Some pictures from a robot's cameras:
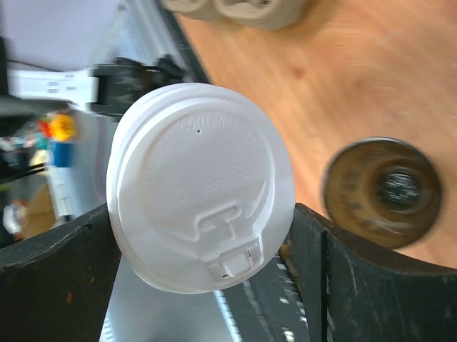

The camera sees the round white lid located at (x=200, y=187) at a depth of 0.123 m.
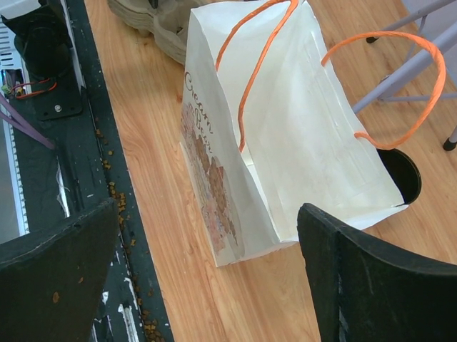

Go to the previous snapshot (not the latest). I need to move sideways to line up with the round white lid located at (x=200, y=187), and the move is 0.002 m left.
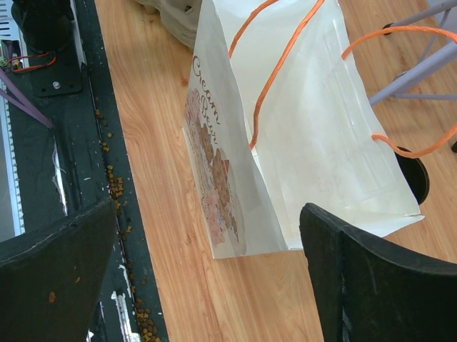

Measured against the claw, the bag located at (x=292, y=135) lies right.
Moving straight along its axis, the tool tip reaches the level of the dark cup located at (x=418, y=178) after 0.187 m.
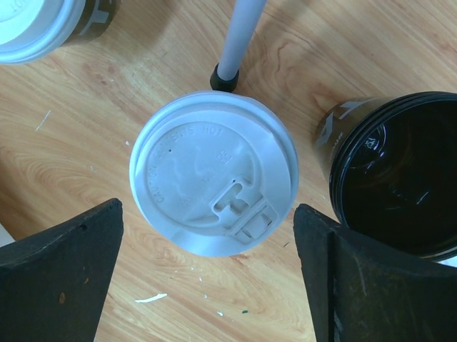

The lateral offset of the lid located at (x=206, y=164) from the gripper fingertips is 0.001 m left.
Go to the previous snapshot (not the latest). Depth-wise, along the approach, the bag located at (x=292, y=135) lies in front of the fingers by 0.191 m.
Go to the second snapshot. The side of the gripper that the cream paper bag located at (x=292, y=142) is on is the right.
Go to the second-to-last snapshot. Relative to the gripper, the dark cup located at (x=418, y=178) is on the right.
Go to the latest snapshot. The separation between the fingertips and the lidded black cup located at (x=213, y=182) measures 0.013 m.
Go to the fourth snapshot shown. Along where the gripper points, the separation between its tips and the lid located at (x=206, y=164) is 0.017 m.
